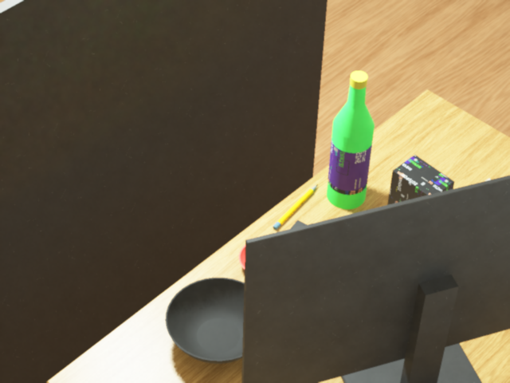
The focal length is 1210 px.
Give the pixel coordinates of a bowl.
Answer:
[208, 319]

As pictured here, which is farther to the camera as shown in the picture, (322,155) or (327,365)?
(322,155)

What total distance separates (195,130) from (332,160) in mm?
394

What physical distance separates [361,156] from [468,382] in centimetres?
46.0

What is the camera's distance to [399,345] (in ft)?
6.372

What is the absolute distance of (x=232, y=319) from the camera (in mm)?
2126

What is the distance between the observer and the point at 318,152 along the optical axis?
11.848 ft

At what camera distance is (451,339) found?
1.982 meters

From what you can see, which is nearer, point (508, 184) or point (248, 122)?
point (508, 184)

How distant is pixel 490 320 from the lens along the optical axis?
6.502 feet

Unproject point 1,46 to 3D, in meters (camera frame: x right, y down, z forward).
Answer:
(-0.413, -0.235, 1.972)

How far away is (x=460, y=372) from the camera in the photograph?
2.053 meters

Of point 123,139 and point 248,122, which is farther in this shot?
point 248,122

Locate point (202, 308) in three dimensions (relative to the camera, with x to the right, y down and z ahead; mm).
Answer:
(-92, 205, 2132)

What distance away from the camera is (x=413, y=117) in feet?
8.246

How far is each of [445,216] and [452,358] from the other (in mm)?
417

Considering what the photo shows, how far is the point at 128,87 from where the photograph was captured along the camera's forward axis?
2.288 metres

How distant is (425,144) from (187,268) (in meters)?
0.677
